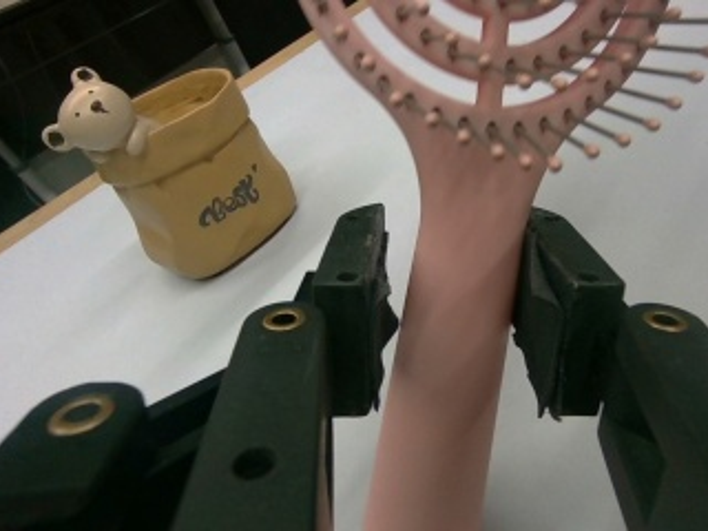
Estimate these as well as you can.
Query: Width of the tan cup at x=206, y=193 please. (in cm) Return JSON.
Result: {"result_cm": 6.9}
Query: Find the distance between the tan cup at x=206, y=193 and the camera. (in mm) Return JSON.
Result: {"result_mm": 224}
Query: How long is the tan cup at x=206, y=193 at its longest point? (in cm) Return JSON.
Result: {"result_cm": 9.9}
